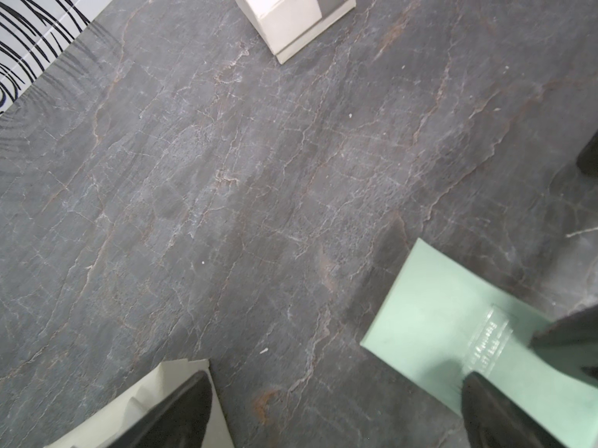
### What is the current distance between the fingertips and the taller white ribboned box located at (287, 21)? Use a full sentence.
The separation between the fingertips and the taller white ribboned box located at (287, 21) measures 21.0 cm.

